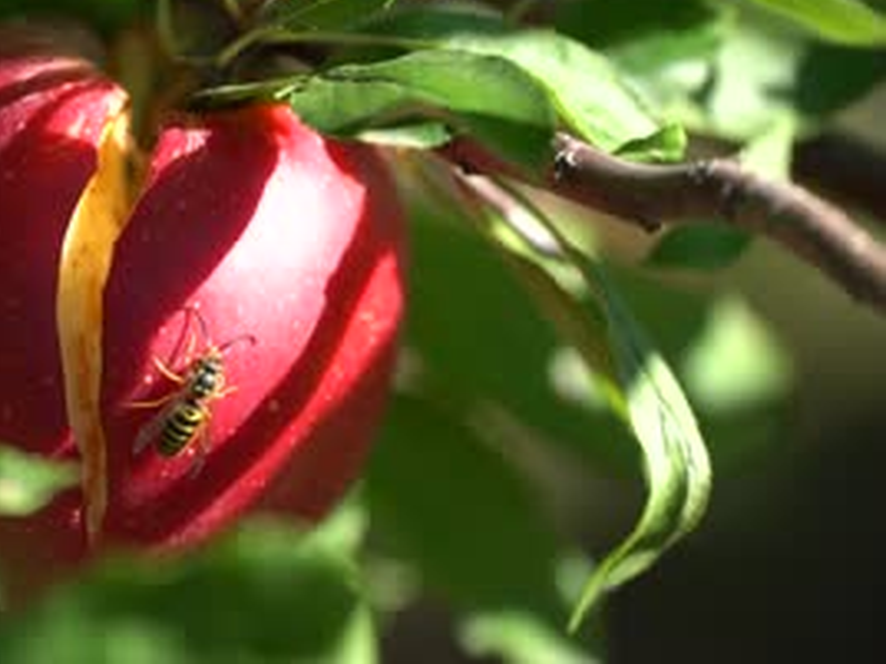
(1) Can you estimate how long the wasp seen at 190,394 is (cm)?
Solution: 1.8
(2) How far are the red apple seen at 170,275 and the wasp seen at 190,394 from each other (cm)?
Solution: 1.7
